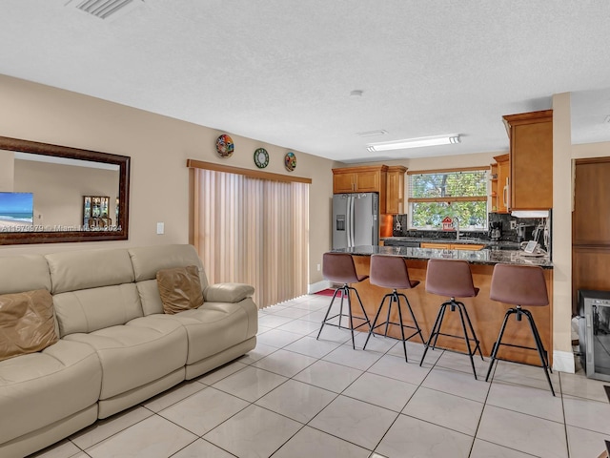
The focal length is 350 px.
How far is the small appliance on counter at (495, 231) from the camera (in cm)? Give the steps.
Edge pixels: (495, 221), (495, 241)
True size ≈ 32.6 cm
Size in pixels = 241 − 221 = 20 px
Distance from the camera = focal length × true size ÷ size in pixels = 350 × 32.6 ÷ 20 = 570.5 cm
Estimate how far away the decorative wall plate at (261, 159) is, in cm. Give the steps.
Edge pixels: (261, 147), (261, 168)
True size ≈ 31.4 cm
Size in pixels = 168 − 147 = 21 px
Distance from the camera = focal length × true size ÷ size in pixels = 350 × 31.4 ÷ 21 = 523.3 cm
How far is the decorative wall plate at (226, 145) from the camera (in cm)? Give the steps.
Edge pixels: (225, 133), (225, 158)
True size ≈ 31.2 cm
Size in pixels = 158 − 133 = 25 px
Distance from the camera = focal length × true size ÷ size in pixels = 350 × 31.2 ÷ 25 = 436.8 cm
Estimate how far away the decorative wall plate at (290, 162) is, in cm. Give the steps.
Edge pixels: (290, 151), (290, 171)
True size ≈ 32.7 cm
Size in pixels = 171 − 151 = 20 px
Distance from the camera = focal length × true size ÷ size in pixels = 350 × 32.7 ÷ 20 = 572.3 cm
